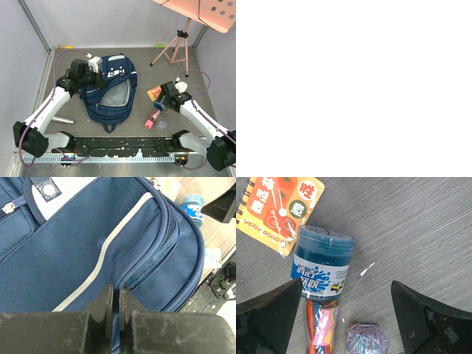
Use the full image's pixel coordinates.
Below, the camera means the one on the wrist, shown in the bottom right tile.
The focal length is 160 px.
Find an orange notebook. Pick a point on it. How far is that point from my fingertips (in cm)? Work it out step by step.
Where the fingertips would meet: at (345, 284), depth ≈ 14.9 cm
Orange notebook: at (278, 210), depth ≈ 19.9 cm
Ahead = object depth - fingertip depth = 19.9 - 14.9 = 5.0 cm
Right of the fingertips ≈ -8.5 cm
Down from the fingertips ≈ -8.7 cm
Straight-line distance = sqrt(ahead^2 + right^2 + down^2) = sqrt(5.0^2 + (-8.5)^2 + (-8.7)^2) = 13.2 cm
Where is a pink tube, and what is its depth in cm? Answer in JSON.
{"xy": [320, 328], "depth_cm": 20.2}
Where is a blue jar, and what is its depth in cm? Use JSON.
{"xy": [321, 263], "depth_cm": 16.0}
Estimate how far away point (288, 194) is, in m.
0.194
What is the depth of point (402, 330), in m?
0.119
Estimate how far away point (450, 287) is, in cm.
22.6
